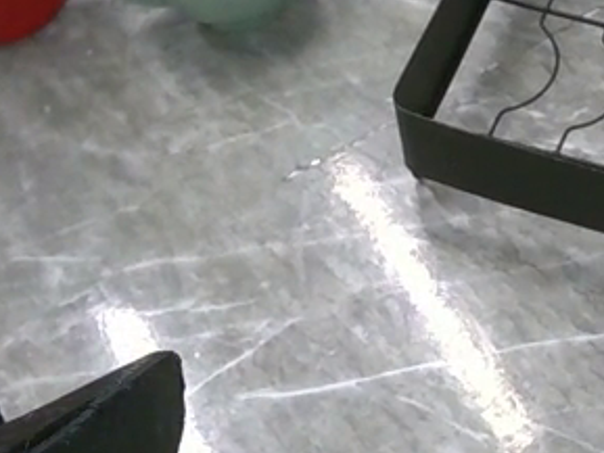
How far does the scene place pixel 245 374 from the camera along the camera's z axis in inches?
15.86

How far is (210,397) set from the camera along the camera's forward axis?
15.81 inches

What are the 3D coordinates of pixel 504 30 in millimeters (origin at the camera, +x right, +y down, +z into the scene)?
(117, -114, 467)

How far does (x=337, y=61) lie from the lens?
1.587ft

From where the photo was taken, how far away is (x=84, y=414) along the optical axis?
116mm

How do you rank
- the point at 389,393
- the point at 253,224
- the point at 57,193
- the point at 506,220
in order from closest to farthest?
the point at 389,393
the point at 506,220
the point at 253,224
the point at 57,193

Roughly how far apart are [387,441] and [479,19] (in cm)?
22.8

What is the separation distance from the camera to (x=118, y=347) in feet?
1.399

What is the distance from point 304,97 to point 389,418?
0.194m

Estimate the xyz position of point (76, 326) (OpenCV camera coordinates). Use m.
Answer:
(-0.112, 0.051, 0.438)

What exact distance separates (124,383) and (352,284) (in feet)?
0.939

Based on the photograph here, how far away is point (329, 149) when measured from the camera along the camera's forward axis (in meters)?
0.455

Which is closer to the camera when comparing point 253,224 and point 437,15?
point 437,15

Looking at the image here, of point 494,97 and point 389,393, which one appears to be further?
point 494,97

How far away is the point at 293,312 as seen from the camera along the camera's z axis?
41.2 centimetres

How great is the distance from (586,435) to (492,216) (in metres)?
0.121

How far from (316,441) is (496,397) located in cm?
8.5

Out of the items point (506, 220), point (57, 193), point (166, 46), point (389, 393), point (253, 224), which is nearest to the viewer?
point (389, 393)

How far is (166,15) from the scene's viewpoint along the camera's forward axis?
531 mm

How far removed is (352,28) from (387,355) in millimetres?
207

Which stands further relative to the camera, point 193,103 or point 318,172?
point 193,103

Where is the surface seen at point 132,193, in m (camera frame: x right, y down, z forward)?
(-0.090, -0.018, 0.471)

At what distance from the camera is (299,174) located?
0.451 meters
